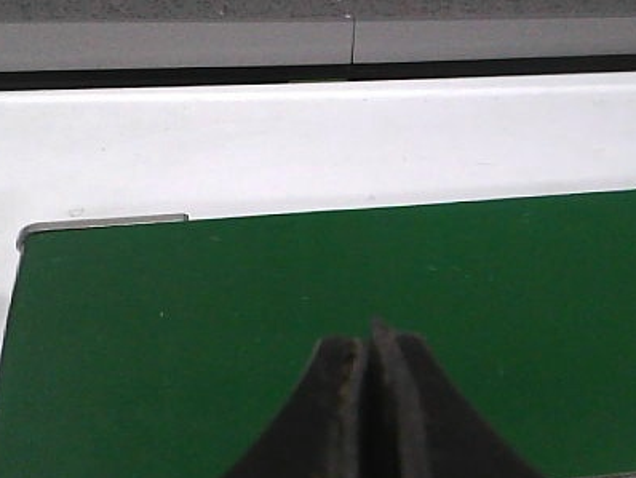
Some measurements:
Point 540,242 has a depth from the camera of 38.3 cm.
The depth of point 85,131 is 53.0 cm.
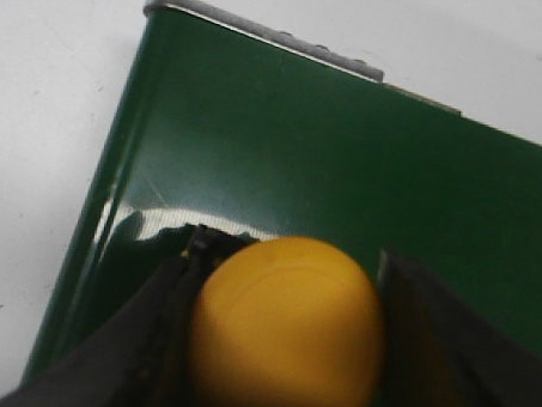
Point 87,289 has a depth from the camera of 17.2 cm.
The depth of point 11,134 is 23.1 cm.
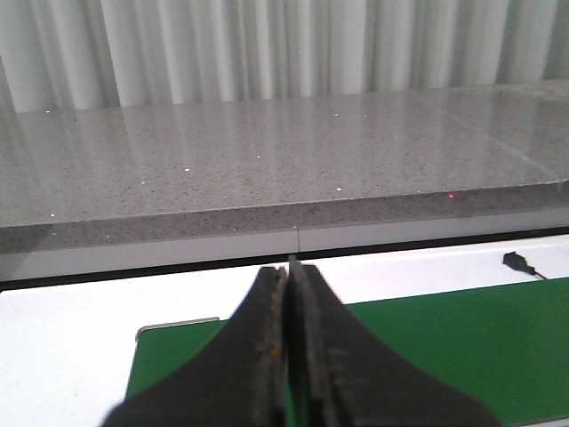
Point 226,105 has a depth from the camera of 109.3 cm.
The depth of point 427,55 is 114.3 cm.
